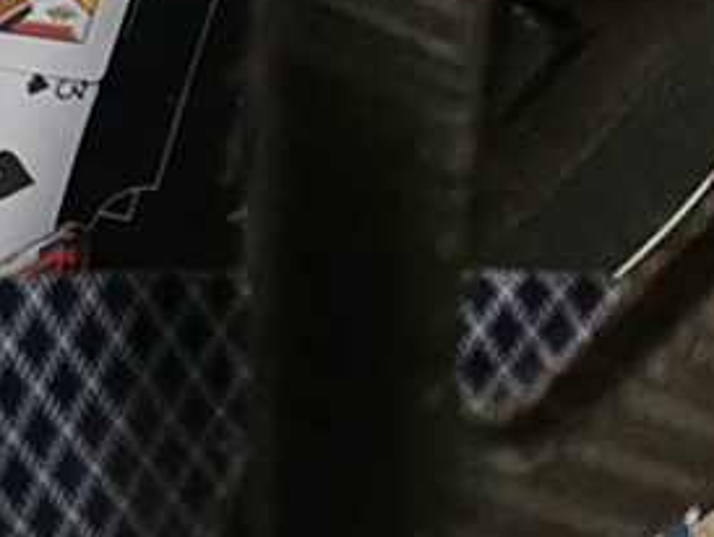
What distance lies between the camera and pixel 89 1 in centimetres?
21.2

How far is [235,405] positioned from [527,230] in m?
0.13

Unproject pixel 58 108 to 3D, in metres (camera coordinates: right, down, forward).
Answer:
(-0.074, -0.040, 0.208)

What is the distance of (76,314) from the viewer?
6.0 cm

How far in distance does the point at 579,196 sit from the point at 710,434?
0.483ft

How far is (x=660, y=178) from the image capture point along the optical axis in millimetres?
182

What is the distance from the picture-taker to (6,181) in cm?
20.6

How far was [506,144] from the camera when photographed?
4.48 inches

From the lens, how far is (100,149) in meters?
0.20

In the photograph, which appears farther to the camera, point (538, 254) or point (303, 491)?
point (538, 254)

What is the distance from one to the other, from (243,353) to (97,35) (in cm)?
17.1

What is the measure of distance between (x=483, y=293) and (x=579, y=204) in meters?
0.13

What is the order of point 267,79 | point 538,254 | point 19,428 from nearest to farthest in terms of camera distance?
1. point 267,79
2. point 19,428
3. point 538,254

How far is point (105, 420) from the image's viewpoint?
61 millimetres

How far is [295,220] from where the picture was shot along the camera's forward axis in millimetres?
38

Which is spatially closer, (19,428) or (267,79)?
(267,79)

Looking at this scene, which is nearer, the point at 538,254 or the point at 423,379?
the point at 423,379

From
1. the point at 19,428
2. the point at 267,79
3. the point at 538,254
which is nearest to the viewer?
the point at 267,79

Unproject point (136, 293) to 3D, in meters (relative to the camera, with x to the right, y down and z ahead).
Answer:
(-0.016, 0.002, 0.061)

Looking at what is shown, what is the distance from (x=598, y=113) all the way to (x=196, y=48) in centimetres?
12.0

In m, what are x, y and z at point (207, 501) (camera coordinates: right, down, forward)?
(-0.011, 0.017, 0.062)

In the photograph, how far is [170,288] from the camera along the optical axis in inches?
2.43

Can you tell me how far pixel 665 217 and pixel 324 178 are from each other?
15.8 cm
